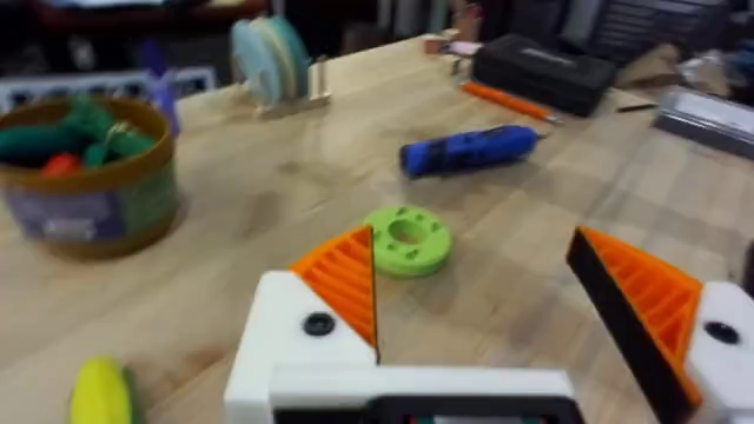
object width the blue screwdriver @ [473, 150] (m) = 0.048
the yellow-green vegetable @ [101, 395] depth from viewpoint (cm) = 25.3
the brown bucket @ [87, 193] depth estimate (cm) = 32.6
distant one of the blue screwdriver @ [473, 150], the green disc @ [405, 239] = blue screwdriver
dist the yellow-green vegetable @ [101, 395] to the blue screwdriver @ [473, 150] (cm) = 44.8
